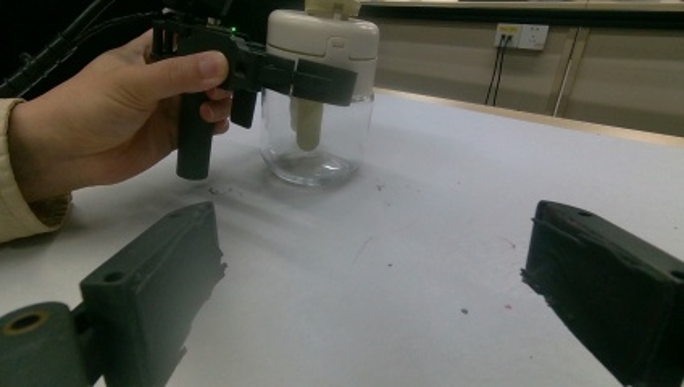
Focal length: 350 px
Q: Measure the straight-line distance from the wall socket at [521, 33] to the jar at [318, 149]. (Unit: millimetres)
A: ~1338 mm
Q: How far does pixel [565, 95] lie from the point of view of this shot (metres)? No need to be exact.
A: Close to 1.30 m.
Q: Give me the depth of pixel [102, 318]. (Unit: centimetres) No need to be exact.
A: About 6 cm.
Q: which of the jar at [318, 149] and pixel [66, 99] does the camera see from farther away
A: The farther one is the jar at [318, 149].
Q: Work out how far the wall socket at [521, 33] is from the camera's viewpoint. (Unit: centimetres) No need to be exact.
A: Roughly 127 cm.
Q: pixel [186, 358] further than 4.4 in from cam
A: Yes.
